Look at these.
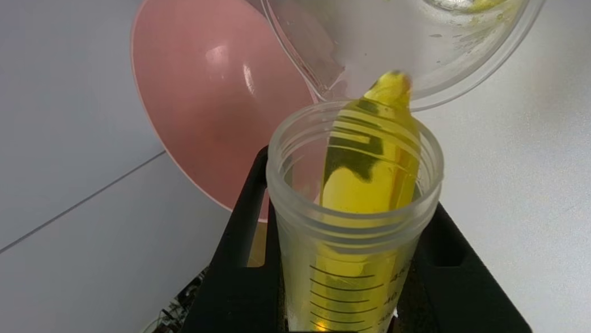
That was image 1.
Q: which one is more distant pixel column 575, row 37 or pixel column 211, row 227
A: pixel column 211, row 227
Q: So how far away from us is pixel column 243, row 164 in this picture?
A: ~0.278 m
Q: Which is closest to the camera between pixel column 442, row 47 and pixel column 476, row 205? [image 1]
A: pixel column 442, row 47
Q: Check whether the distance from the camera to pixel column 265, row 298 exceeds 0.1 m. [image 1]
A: no
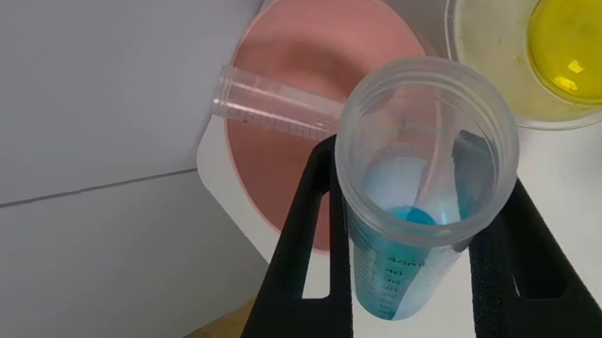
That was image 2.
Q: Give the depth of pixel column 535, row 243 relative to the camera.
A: ~0.085 m
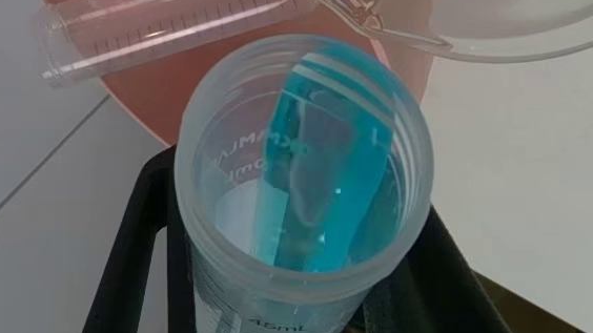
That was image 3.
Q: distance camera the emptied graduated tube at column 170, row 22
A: ~0.245 m
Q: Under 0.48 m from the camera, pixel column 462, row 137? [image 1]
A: yes
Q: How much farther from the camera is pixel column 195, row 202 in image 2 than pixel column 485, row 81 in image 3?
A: 0.258 m
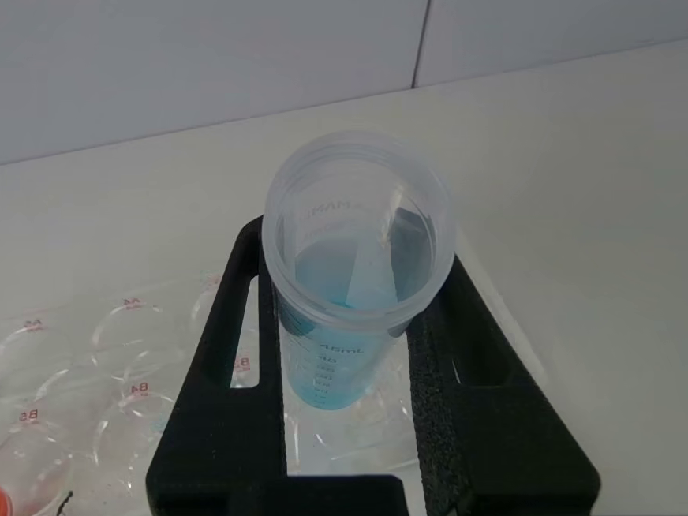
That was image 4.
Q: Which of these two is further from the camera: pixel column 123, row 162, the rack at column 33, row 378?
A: pixel column 123, row 162
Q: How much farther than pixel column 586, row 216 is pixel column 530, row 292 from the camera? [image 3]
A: ~0.066 m
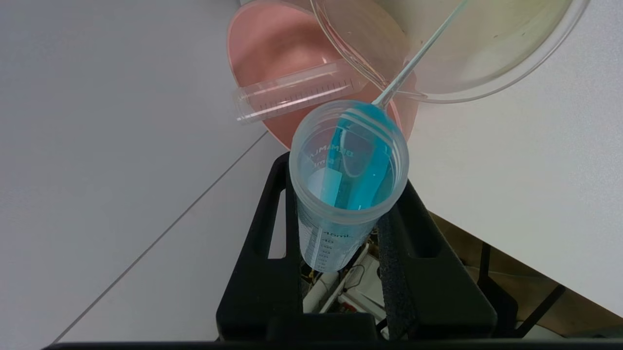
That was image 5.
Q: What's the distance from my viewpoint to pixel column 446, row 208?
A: ~0.342 m
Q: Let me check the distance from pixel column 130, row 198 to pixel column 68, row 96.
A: ~0.120 m
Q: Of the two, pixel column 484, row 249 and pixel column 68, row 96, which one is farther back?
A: pixel column 484, row 249
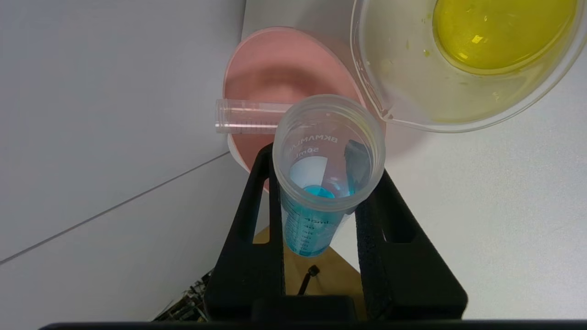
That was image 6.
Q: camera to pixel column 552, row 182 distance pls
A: ~0.199 m
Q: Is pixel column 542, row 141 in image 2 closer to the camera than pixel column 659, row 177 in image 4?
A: yes
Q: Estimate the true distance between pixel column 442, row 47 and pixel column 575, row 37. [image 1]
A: ~0.059 m
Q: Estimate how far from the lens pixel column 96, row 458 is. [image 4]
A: ~0.220 m
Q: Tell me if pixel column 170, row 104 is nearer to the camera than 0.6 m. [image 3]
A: yes
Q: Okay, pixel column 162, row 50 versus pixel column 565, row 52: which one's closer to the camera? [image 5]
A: pixel column 565, row 52
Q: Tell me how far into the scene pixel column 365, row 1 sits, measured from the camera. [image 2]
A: ~0.241 m
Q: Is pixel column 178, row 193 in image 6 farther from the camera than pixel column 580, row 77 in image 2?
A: yes
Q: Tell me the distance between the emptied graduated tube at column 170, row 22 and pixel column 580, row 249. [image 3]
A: ~0.207 m
